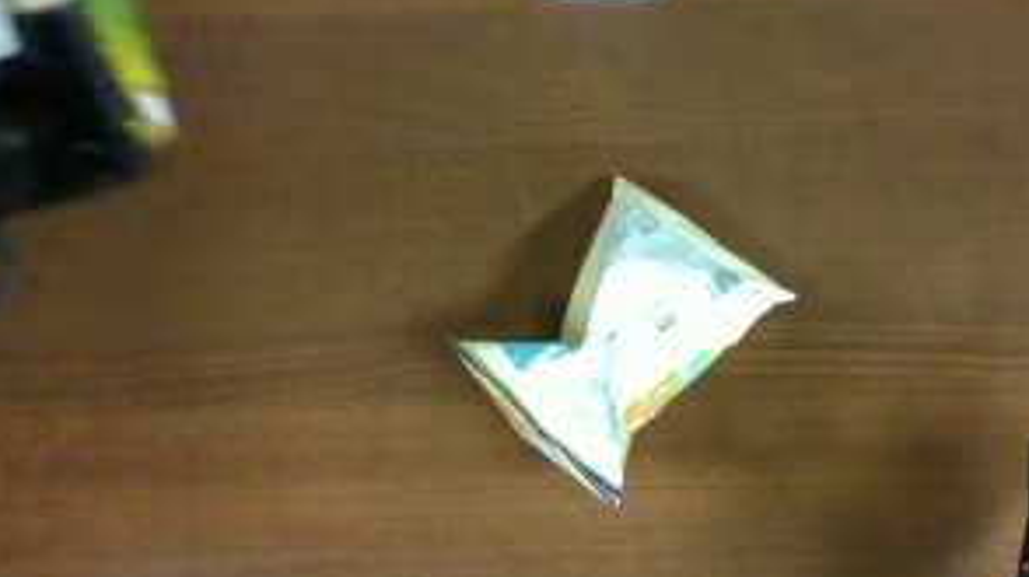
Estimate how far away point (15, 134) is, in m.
0.551
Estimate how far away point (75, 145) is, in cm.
58.0
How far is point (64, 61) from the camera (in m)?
0.569
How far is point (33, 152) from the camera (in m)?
0.563
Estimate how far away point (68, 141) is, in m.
0.579
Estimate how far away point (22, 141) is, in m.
0.555
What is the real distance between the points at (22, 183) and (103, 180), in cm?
3.1
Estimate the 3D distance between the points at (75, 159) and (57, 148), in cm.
0.7
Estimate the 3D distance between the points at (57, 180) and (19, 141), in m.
0.034
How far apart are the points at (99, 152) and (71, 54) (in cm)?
3.6
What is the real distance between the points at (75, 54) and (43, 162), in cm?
4.1
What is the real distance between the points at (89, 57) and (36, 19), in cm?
2.2
